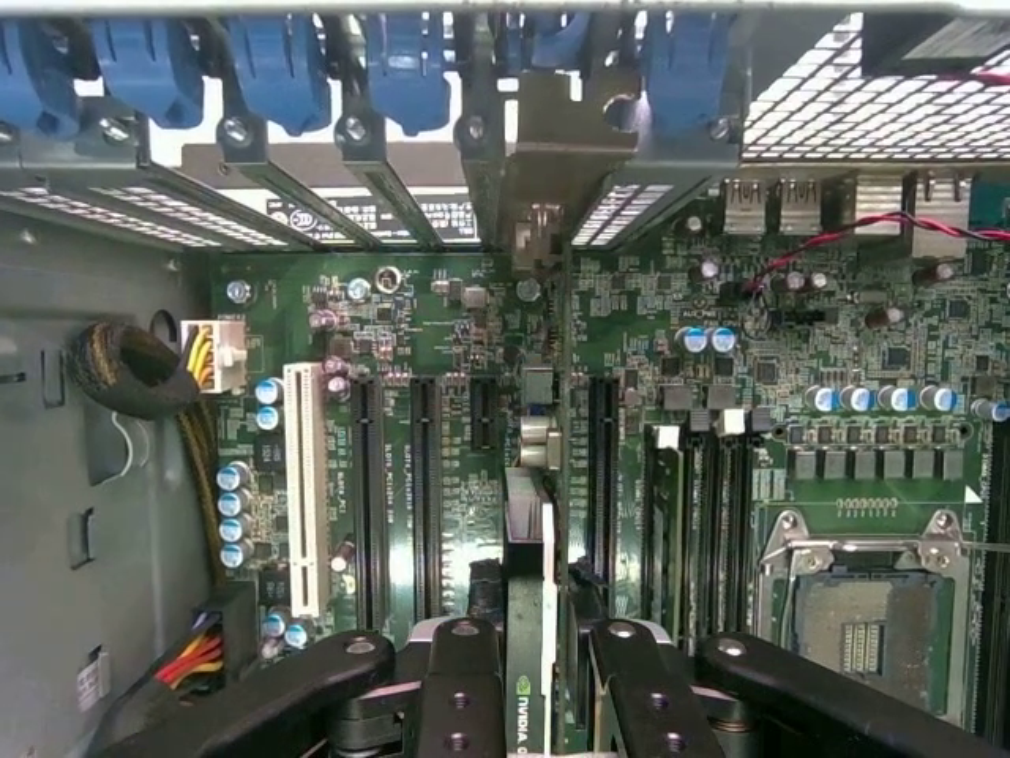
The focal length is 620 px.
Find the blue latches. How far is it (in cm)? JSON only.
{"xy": [284, 73], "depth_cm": 9.1}
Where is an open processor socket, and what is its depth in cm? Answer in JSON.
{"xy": [860, 616], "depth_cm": 22.3}
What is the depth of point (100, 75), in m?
0.101
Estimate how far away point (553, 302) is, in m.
0.215
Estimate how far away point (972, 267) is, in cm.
21.4
